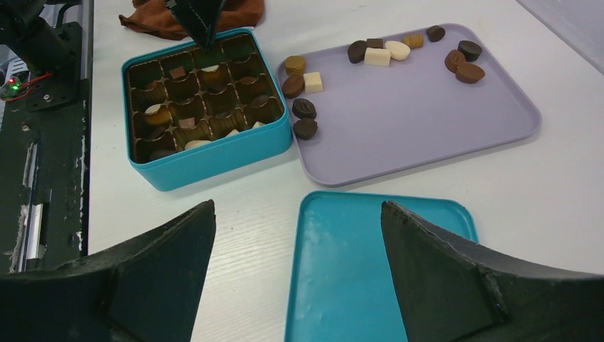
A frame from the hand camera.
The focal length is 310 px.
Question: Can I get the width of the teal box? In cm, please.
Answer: Measured across, the teal box comes to 18.4 cm.

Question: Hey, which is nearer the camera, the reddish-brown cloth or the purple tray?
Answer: Depth-wise, of the reddish-brown cloth and the purple tray, the nearer is the purple tray.

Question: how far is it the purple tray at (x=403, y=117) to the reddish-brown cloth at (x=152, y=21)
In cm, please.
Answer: The direct distance between the purple tray at (x=403, y=117) and the reddish-brown cloth at (x=152, y=21) works out to 43.0 cm.

